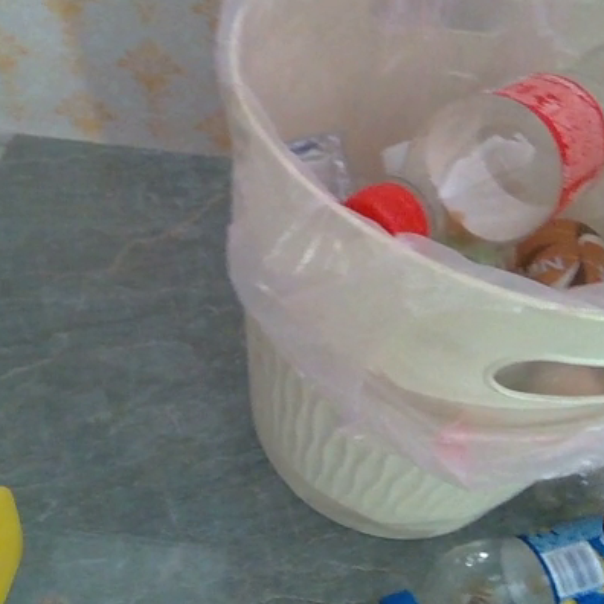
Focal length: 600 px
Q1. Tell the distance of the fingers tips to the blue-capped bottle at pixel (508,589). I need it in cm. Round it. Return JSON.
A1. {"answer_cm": 33}

